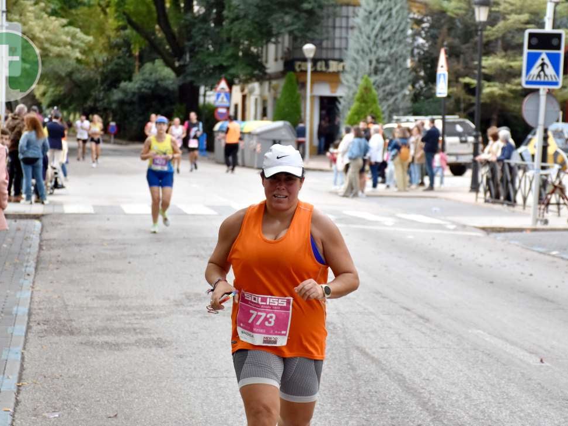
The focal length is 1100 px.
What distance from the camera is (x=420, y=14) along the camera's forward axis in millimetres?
55181

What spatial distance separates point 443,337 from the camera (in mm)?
9001

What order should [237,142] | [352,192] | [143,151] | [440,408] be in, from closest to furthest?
[440,408]
[143,151]
[352,192]
[237,142]

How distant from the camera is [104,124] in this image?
75383mm

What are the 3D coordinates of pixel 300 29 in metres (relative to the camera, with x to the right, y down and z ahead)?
(0.78, -8.41, 50.18)

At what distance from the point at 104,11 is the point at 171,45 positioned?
22.0 ft

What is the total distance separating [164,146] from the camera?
1607cm

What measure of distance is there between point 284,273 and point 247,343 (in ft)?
1.13

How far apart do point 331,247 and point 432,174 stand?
23966mm

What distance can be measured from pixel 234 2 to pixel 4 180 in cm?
4124

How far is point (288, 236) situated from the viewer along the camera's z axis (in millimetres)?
4656

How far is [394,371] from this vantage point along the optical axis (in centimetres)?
765

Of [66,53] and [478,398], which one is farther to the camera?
[66,53]

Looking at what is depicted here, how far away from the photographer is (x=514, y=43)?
49911mm

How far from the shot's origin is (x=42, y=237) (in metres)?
16.1

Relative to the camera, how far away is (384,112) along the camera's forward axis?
4988cm

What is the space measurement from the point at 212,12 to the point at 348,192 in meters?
28.5

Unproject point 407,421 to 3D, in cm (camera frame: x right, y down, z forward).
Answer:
(71, 121, 635)

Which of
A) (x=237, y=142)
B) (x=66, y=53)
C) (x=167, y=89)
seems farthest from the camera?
(x=167, y=89)

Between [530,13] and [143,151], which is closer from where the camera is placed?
[143,151]

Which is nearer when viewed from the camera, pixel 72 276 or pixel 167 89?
pixel 72 276

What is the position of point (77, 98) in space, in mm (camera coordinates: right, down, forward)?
(-13344, -7428, 71013)

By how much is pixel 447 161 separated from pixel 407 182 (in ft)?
21.5
